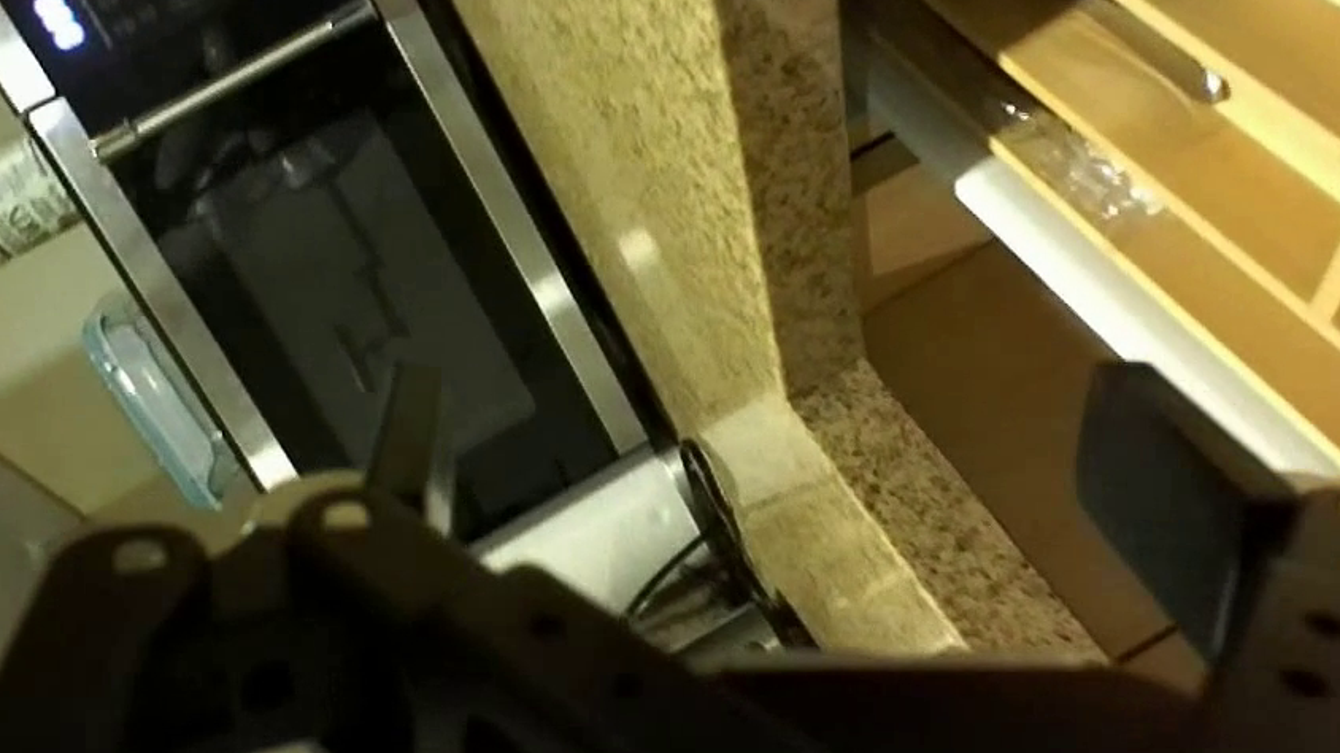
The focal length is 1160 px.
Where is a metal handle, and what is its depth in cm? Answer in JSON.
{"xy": [137, 129], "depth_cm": 75.0}
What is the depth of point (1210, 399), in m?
0.346
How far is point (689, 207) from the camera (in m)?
0.437
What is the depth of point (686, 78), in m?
0.353
